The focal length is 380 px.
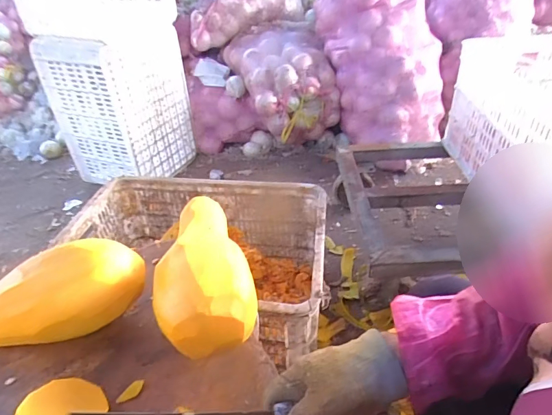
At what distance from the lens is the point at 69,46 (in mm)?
1084

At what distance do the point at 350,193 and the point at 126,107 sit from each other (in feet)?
2.411

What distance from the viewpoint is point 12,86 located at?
1.787 meters

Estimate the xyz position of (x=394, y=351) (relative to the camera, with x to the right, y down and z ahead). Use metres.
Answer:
(0.101, 0.123, 0.326)

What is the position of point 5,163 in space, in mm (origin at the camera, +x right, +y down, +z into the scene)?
(-1082, -175, 1533)

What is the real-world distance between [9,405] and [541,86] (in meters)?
1.304

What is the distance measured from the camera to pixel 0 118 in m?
1.758

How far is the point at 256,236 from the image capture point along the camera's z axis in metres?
0.950

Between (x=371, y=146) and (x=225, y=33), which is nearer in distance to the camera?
(x=371, y=146)

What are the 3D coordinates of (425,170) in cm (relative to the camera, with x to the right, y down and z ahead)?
(52.3, -12.9, 133.9)

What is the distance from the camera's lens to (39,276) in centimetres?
46.2

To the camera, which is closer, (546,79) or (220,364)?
(220,364)

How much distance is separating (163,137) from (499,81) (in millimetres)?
1052

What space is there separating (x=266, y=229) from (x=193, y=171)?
658 mm

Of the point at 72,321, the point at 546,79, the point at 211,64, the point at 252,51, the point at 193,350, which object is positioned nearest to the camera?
the point at 193,350

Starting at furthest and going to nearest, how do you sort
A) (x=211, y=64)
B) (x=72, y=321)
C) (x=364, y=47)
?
(x=211, y=64) → (x=364, y=47) → (x=72, y=321)

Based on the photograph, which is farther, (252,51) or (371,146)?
(252,51)

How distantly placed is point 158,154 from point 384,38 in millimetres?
854

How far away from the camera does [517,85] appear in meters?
1.041

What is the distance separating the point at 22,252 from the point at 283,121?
0.909m

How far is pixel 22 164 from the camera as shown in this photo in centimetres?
153.8

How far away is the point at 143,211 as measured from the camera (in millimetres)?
974

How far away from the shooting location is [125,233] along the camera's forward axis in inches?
38.29
